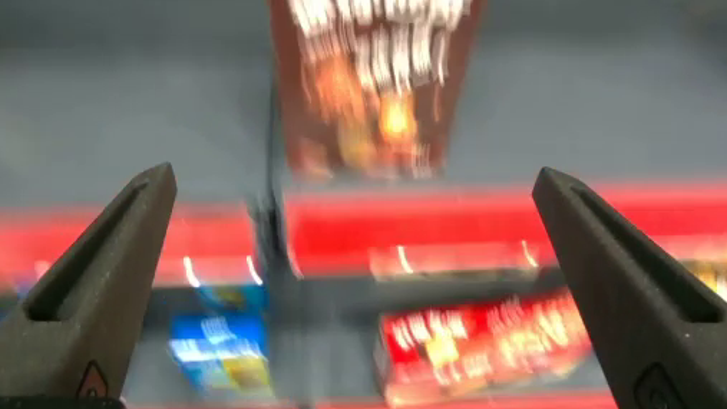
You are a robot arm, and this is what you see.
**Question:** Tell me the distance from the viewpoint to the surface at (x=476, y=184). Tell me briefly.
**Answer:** Roughly 27.9 cm.

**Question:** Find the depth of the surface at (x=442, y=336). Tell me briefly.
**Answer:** Approximately 53.0 cm.

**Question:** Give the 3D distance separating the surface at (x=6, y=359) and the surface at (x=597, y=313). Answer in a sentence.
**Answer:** It comes to 10.8 cm.

